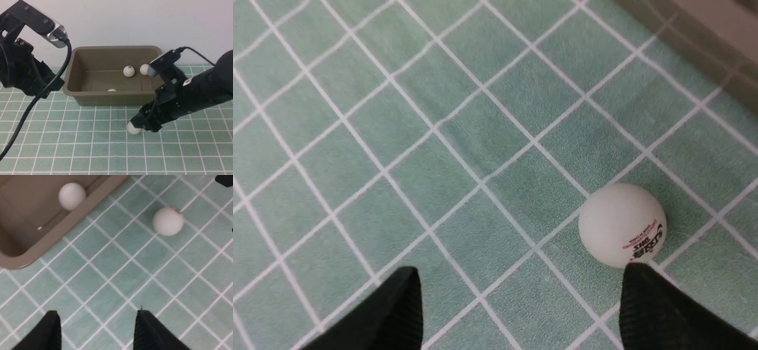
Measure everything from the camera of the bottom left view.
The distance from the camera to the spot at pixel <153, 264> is 0.385 meters.
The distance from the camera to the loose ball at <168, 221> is 0.362 meters.
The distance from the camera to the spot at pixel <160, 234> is 0.396 meters.
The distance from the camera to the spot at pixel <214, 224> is 0.402 meters.
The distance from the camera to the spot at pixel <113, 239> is 0.394 meters.
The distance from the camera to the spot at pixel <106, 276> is 0.380 meters.
